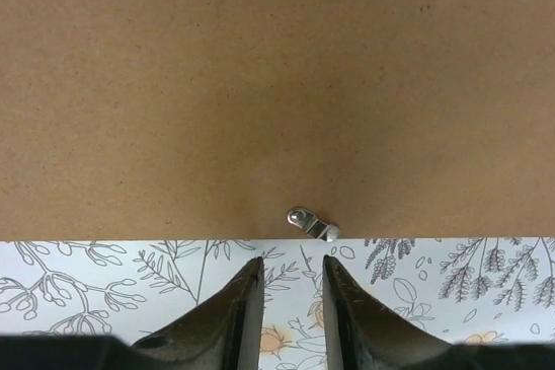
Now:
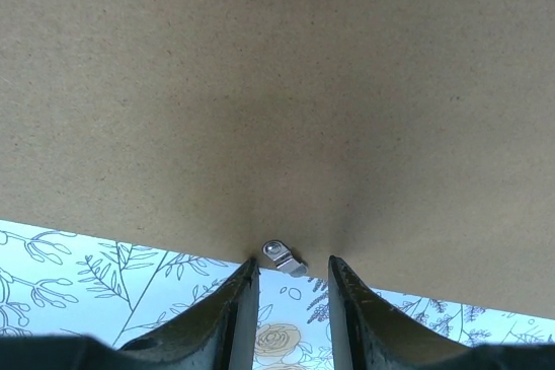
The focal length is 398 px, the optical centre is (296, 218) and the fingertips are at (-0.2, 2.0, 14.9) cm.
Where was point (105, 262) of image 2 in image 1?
[157, 254]
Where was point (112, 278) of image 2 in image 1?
[169, 270]
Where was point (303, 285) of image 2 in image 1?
[351, 242]
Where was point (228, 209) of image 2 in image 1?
[240, 184]
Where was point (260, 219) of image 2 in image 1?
[274, 188]
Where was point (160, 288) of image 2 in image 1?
[214, 272]
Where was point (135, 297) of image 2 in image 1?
[194, 286]
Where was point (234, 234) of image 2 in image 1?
[254, 209]
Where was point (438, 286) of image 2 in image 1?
[489, 221]
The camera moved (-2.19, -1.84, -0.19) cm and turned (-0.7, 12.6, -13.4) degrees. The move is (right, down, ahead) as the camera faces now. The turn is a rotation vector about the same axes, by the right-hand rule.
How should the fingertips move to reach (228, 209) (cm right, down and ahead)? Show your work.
Same point in image 1: (240, 184)
Lens distortion: small
Without the rotation = (240, 184) rotated by (0.7, -12.6, 13.4) degrees = (158, 154)
Parallax in x = 158 − 228 = -70 px
Pixels from centre = 158 − 296 = -138 px
Depth = (focal length × move right − pixels from centre × move ahead) / parallax = (398 × (-2.19) − (-138) × (-0.19)) / (-70) = (-871.62 − 26.22) / (-70) = -897.84 / (-70) = 12.8 cm
Right of the camera = (x − centre x) × depth / focal length = (228 − 296) × 12.8 / 398 = -2.2 cm
Down from the camera = (y − centre y) × depth / focal length = (209 − 218) × 12.8 / 398 = -0.3 cm
From the fingertips = (right, down, depth) − fingertips = (-2.2, -0.3, 12.8) − (-0.2, 2.0, 14.9) = (-2.0, -2.3, -2.1) cm
Would closing now pinch that exact spot? no
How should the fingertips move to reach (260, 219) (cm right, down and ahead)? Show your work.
Same point in image 1: (274, 188)
Lens distortion: small
Without the rotation = (274, 188) rotated by (0.7, -12.6, 13.4) degrees = (193, 167)
Parallax in x = 193 − 260 = -67 px
Pixels from centre = 193 − 296 = -103 px
Depth = (focal length × move right − pixels from centre × move ahead) / parallax = (398 × (-2.19) − (-103) × (-0.19)) / (-67) = (-871.62 − 19.57) / (-67) = -891.19 / (-67) = 13.3 cm
Right of the camera = (x − centre x) × depth / focal length = (260 − 296) × 13.3 / 398 = -1.2 cm
Down from the camera = (y − centre y) × depth / focal length = (219 − 218) × 13.3 / 398 = 0.0 cm
From the fingertips = (right, down, depth) − fingertips = (-1.2, 0.0, 13.3) − (-0.2, 2.0, 14.9) = (-1.0, -2.0, -1.6) cm
Would closing now pinch that exact spot? no
